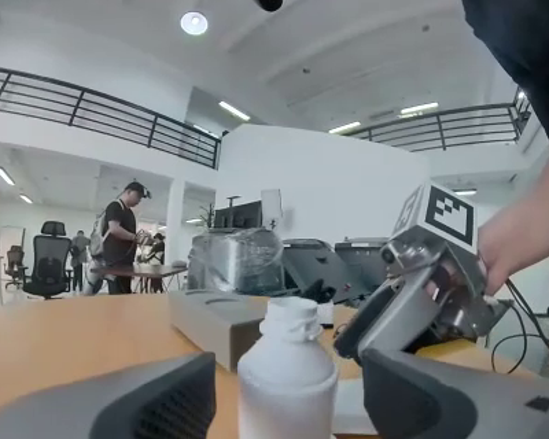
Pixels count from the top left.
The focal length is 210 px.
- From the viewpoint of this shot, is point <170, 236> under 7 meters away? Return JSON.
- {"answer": true}
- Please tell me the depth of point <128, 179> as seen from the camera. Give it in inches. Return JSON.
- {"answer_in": 204.5}
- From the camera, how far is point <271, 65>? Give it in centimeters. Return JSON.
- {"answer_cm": 654.1}
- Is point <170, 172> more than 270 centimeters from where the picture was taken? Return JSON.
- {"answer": true}
